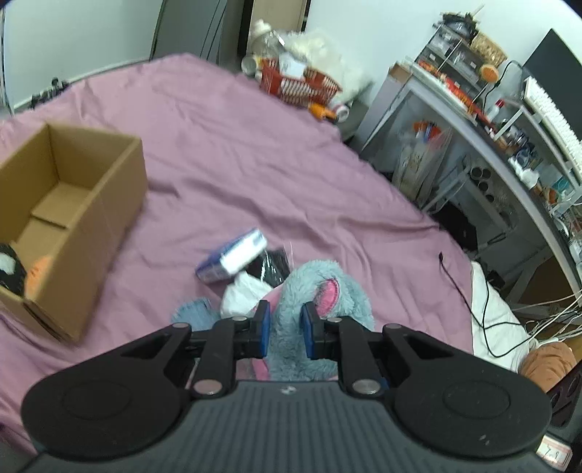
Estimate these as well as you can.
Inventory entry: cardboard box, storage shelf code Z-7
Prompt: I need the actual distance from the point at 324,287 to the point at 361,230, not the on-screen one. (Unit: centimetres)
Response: 27.1

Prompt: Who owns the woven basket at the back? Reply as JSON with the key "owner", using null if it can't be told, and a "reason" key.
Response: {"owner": null, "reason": "The photo can't show who owns the basket."}

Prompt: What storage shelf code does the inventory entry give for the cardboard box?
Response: The shelf code given is Z-7.

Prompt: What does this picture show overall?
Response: A black two-fingered gripper is over a mauve cloth-covered surface with a bundle of pale blue and pink material between its fingers, with a box, a basket and a cluttered desk around it.

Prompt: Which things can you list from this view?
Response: A cardboard box, a basket, a blue-and-white packet, a bundle of pale blue and pink material, a mauve cloth, cables, a cluttered desk and a black gripper.

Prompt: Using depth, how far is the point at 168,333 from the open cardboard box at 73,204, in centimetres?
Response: 28.4

